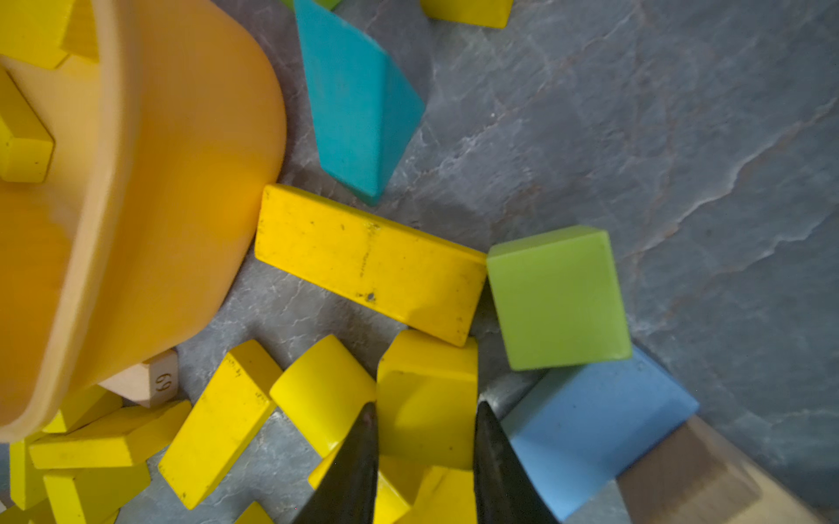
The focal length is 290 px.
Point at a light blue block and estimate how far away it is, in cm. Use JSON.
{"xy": [590, 418], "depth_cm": 9.0}
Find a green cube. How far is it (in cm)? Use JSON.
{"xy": [558, 297], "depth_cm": 7.5}
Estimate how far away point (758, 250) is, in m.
0.09
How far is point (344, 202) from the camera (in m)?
0.12
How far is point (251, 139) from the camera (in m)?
0.10
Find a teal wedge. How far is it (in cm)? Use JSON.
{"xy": [358, 104], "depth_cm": 8.5}
